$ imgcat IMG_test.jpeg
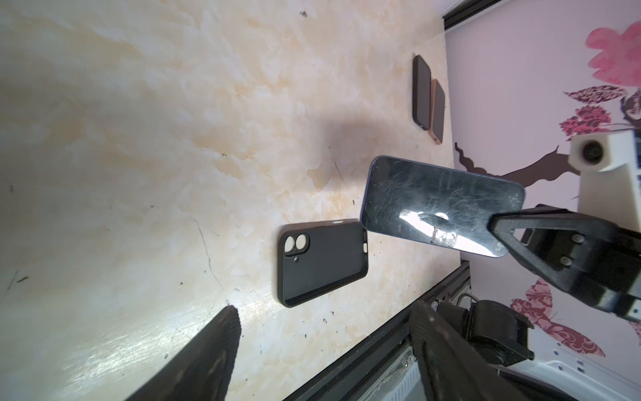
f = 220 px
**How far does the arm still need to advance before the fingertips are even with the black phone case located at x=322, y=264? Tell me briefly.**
About 0.15 m along the axis.

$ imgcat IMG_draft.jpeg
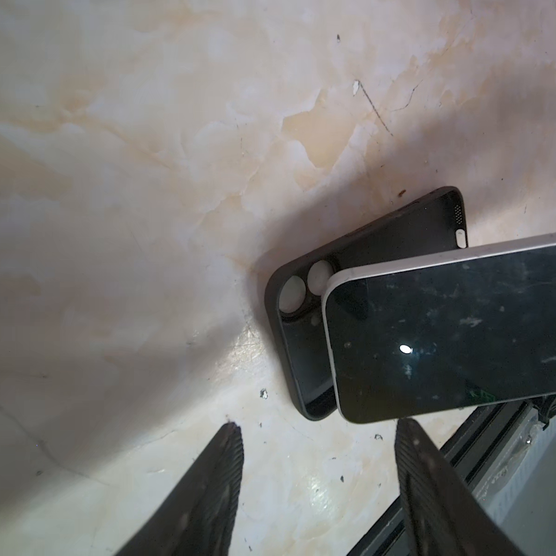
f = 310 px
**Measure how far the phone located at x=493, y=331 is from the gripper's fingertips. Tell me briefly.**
Distance is 0.08 m.

